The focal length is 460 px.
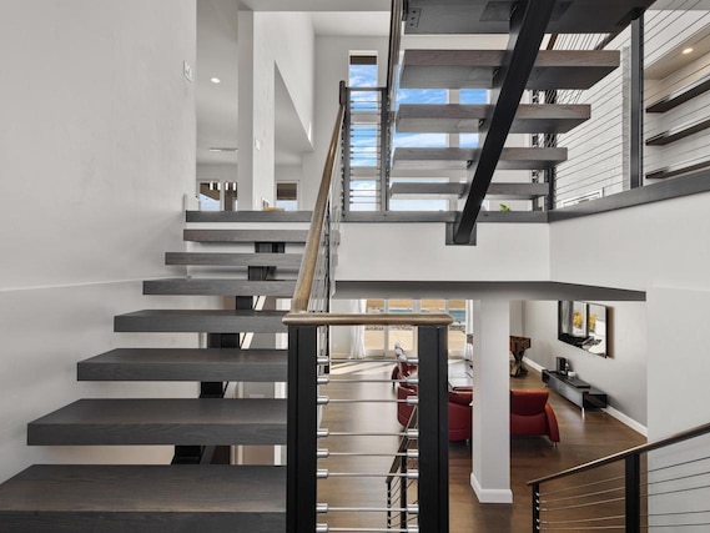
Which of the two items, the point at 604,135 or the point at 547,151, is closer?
the point at 547,151

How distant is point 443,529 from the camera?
1254 mm

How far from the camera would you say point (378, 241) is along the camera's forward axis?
3707mm

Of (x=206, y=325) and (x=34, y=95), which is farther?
(x=206, y=325)

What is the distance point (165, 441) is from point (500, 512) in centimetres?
398

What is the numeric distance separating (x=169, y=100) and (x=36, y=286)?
1.92 m

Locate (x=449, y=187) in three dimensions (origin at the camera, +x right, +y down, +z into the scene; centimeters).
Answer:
(68, -57, 333)

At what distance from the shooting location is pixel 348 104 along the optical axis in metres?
3.91

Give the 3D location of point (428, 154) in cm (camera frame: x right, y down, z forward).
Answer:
(48, -73, 299)

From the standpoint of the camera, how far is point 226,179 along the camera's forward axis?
41.5 ft

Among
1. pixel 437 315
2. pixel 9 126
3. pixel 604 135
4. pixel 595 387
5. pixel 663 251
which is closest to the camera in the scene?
pixel 437 315

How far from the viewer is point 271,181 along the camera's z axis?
616 centimetres

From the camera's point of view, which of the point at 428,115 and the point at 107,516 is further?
the point at 428,115

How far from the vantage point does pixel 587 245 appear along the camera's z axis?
10.0 feet

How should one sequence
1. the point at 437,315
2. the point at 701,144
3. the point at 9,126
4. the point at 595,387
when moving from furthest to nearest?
the point at 595,387 → the point at 701,144 → the point at 9,126 → the point at 437,315

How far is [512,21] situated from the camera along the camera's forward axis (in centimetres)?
217

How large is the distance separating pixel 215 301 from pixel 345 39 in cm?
826

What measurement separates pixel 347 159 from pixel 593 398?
6434mm

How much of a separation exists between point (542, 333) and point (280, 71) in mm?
8110

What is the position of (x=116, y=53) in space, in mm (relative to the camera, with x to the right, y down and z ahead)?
(-1373, -1229, 2684)

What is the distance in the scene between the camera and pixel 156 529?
1.50 meters

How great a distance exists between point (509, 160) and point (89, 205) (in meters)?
2.52

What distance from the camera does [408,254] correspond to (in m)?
3.70
